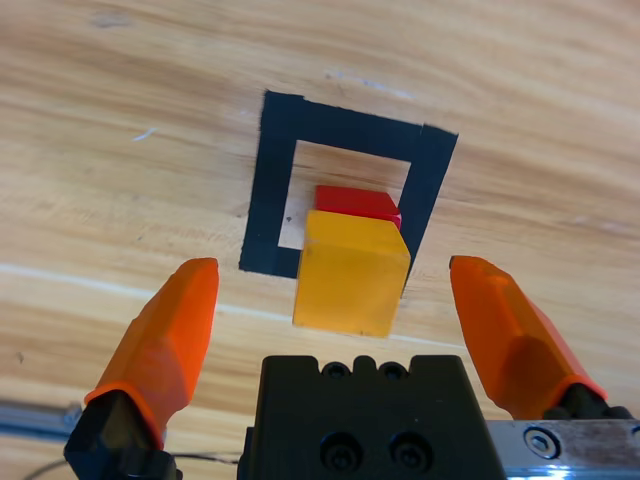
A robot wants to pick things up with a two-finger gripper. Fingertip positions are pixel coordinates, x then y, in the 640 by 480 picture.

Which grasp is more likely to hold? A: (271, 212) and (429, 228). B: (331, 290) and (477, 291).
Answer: A

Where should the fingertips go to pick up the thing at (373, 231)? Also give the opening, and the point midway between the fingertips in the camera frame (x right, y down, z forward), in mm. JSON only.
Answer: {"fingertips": [[275, 249], [413, 265]], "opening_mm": 64, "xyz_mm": [12, 4, 178]}

